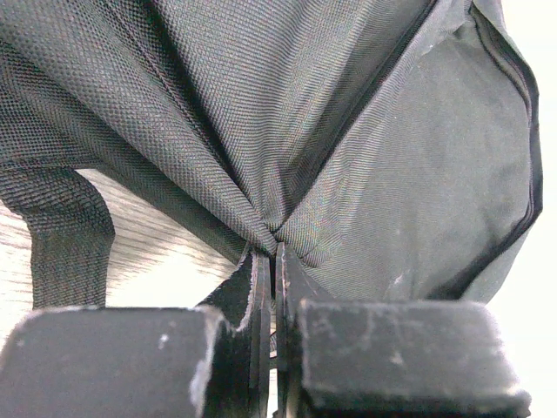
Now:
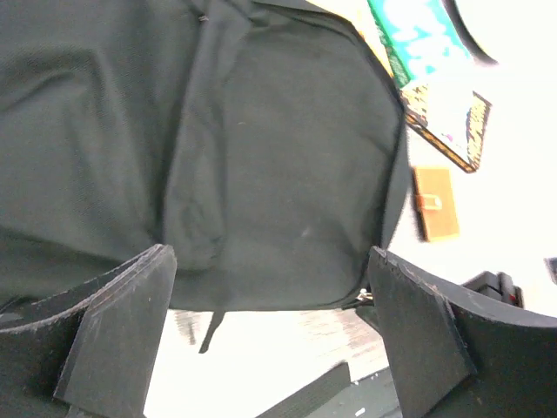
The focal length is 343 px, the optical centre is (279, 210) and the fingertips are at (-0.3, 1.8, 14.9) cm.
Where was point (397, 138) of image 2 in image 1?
[512, 234]
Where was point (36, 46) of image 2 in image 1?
out of view
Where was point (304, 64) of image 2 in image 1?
[471, 100]
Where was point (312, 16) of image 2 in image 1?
[506, 58]
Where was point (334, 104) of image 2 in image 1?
[474, 161]
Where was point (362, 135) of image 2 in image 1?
[480, 207]
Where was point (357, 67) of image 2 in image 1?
[516, 136]
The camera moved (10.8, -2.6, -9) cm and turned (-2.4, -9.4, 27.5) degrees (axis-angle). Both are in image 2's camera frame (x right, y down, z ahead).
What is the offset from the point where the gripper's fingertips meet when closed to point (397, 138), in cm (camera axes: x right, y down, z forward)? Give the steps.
Same point in image 1: (512, 234)
Lens distortion: small
Corrected for the turn = (512, 234) rotated by (2.4, 9.4, -27.5) degrees = (583, 82)
Parallax in x = 583 - 397 = 186 px
Pixels from centre = 583 - 279 = 304 px
Depth = (focal length * move right - pixels from centre * move ahead) / parallax = (343 * 10.8 - 304 * (-9)) / 186 = (3704.4 - (-2736)) / 186 = 6440.4 / 186 = 34.6 cm
Right of the camera = (x - centre x) * depth / focal length = (397 - 279) * 34.6 / 343 = 11.9 cm
Down from the camera = (y - centre y) * depth / focal length = (138 - 210) * 34.6 / 343 = -7.3 cm
Offset = (right, down, depth) - fingertips = (11.9, -7.3, 34.6) - (-0.3, 1.8, 14.9) = (12.2, -9.1, 19.7) cm
Would closing now pinch that exact spot? no
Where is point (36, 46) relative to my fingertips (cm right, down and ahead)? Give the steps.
Same point in image 1: out of view, so can't triangulate
Depth by eye: about 20.4 cm
Right of the camera: about -14.6 cm
Down from the camera: about -9.9 cm
Offset = (right, down, depth) - fingertips = (-14.6, -9.9, 20.4) - (-0.3, 1.8, 14.9) = (-14.3, -11.7, 5.5) cm
Would closing now pinch that exact spot? no
